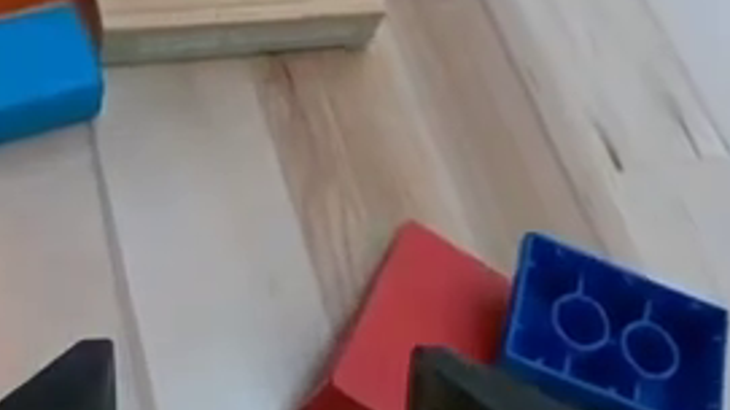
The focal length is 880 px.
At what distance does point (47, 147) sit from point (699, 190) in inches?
6.83

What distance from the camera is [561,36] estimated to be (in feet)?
0.887

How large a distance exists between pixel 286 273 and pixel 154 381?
41 mm

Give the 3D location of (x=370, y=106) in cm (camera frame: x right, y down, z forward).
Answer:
(0.0, -2.6, 23.6)

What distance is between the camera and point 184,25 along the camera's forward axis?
0.211 meters

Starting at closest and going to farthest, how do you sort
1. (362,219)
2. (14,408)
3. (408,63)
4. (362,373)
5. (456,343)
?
(14,408), (362,373), (456,343), (362,219), (408,63)

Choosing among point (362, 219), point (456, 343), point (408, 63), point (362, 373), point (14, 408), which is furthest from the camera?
point (408, 63)

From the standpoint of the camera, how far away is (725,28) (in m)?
0.294

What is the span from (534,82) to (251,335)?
0.114 metres

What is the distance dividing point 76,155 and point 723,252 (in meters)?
0.169

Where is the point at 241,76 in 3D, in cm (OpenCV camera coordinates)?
(-3.3, -3.3, 22.7)

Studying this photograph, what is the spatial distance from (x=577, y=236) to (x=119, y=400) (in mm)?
124

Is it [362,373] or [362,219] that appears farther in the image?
[362,219]

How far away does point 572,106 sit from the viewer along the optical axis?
258 millimetres

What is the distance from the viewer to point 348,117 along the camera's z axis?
23.2 centimetres

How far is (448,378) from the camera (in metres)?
0.095

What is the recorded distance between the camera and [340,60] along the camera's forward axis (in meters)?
0.240

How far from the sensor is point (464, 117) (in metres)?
0.244

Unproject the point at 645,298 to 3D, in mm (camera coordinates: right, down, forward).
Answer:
(59, 21, 206)

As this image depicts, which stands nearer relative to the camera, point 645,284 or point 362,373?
point 362,373

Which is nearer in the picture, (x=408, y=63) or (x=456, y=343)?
(x=456, y=343)

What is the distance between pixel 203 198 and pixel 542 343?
8.2 cm

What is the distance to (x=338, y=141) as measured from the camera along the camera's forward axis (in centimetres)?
22.7
